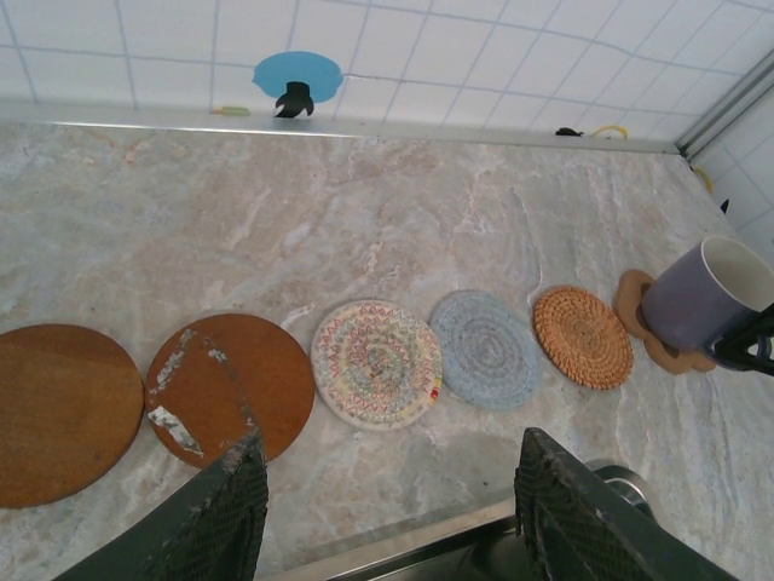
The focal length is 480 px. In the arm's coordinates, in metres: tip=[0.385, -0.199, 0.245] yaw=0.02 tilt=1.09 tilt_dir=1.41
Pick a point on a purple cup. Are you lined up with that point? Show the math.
Purple cup: at (702, 297)
Spot straight below the gripper: (263, 552)
Offset right in the image ≈ 0.347 m
Offset up in the image ≈ 0.200 m
Image right, in the arm's axes = (cos(yaw), sin(yaw)) = (cos(0.02), sin(0.02)) = (1.000, 0.020)
Image up, in the arm's axes = (-sin(yaw), cos(yaw)) = (-0.020, 1.000)
Move = offset right × image right + offset up × image up = 0.347 × (1.000, 0.020) + 0.200 × (-0.020, 1.000) = (0.343, 0.207) m
New position = tip + move = (0.385, -0.199) + (0.343, 0.207) = (0.728, 0.008) m
Length of the move = √(0.343² + 0.207²) = 0.401 m
Lined up (within 0.02 m)? 0.401 ≥ 0.02, so no
